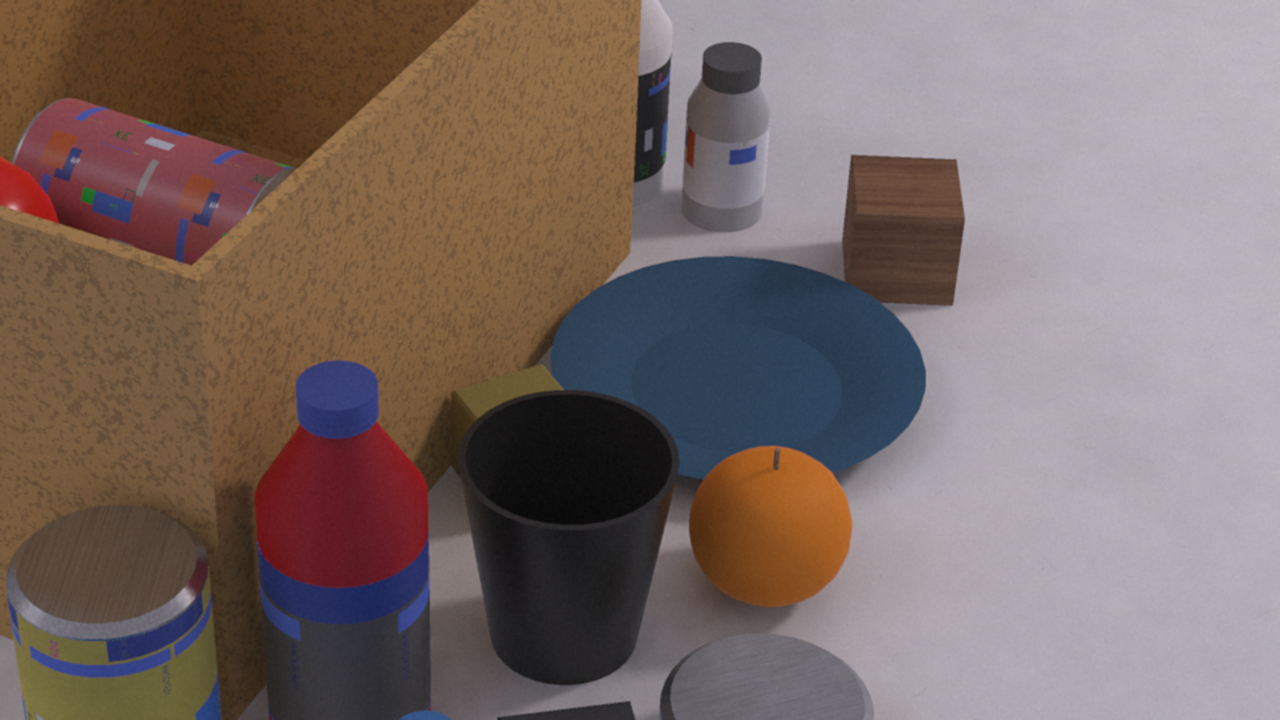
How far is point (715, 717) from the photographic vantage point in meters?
1.00

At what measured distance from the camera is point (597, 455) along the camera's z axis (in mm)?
1073

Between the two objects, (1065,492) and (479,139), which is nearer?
(479,139)

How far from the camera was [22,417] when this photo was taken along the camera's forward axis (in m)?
0.99

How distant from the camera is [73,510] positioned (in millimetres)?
1005

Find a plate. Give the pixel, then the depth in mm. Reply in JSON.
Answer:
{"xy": [746, 359], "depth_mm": 1239}

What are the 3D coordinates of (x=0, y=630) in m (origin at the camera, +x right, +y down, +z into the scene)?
(-0.268, 0.113, 1.070)

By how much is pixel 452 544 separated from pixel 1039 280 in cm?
36.1

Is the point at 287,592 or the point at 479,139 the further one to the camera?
the point at 479,139

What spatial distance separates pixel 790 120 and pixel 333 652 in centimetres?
55.3

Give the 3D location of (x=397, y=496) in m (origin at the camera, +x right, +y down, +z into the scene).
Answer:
(-0.090, 0.051, 0.950)

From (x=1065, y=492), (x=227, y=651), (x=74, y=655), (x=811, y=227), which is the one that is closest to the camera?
(x=74, y=655)

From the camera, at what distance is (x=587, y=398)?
106.1cm

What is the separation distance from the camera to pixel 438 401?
1.14m

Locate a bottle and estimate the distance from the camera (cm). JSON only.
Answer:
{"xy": [726, 141], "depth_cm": 129.9}

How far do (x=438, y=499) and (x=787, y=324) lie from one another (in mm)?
211

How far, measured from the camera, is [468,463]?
1033mm

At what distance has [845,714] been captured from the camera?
3.296ft

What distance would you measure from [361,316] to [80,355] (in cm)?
12.9
